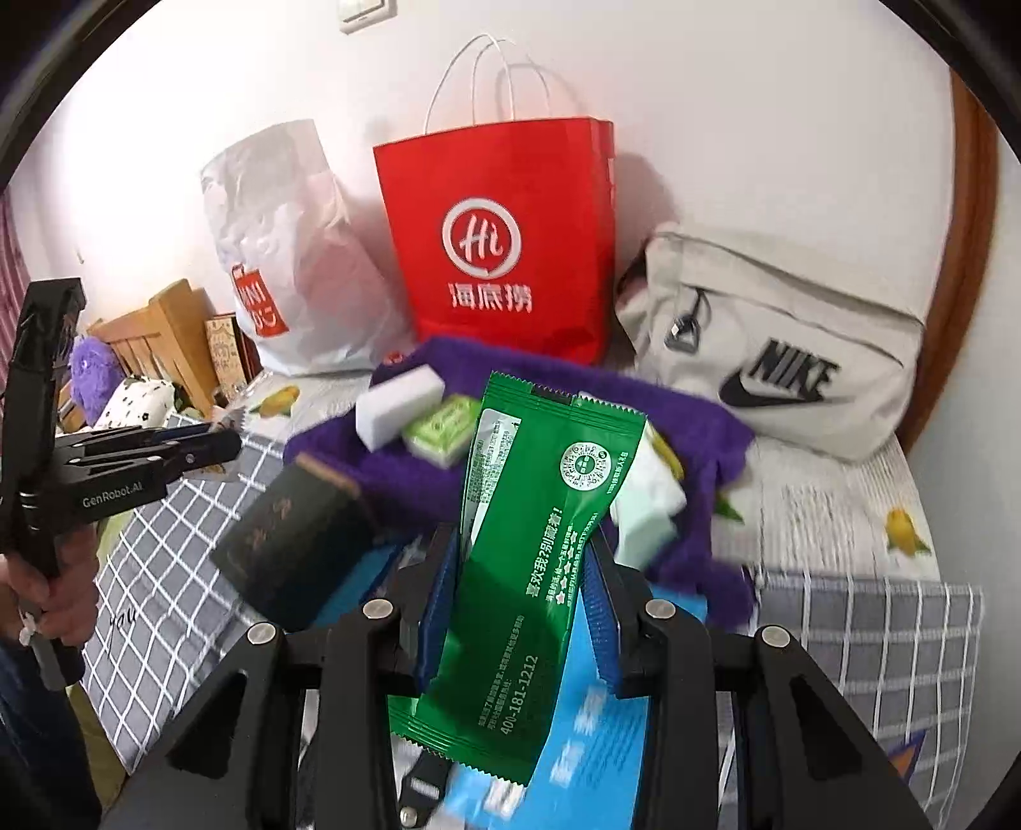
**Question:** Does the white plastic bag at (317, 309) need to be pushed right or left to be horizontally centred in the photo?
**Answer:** Right

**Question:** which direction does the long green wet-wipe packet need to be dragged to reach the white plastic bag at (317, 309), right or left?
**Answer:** Left

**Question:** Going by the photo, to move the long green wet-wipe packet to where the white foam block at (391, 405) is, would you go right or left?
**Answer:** Left

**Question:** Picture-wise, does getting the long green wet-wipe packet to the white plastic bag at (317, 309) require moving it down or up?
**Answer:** Up

